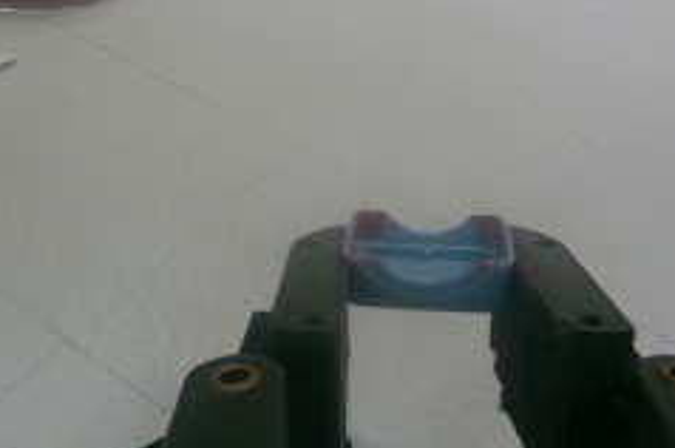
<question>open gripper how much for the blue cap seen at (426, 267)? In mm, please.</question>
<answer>10 millimeters</answer>
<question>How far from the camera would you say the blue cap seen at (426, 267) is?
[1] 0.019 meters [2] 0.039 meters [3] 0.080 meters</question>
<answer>3</answer>
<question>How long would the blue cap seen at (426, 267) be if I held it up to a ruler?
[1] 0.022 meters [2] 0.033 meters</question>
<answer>1</answer>
